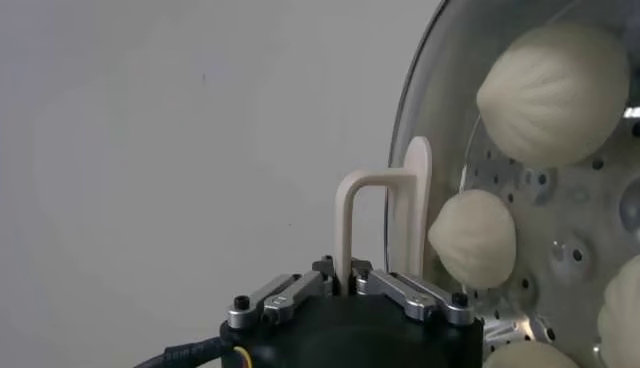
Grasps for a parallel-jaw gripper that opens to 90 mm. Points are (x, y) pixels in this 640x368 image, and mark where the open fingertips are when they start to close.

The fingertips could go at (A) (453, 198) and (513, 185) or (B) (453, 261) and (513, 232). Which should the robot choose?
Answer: B

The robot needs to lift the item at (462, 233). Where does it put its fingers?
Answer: [[458, 190], [480, 297]]

